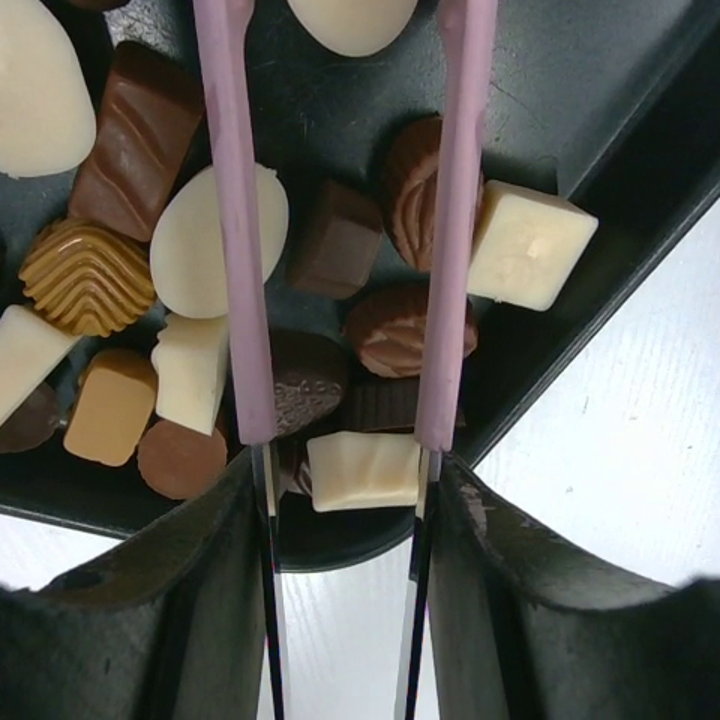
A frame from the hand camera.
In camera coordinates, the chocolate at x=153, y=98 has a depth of 13cm.
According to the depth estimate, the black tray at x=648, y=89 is 15cm from the camera.
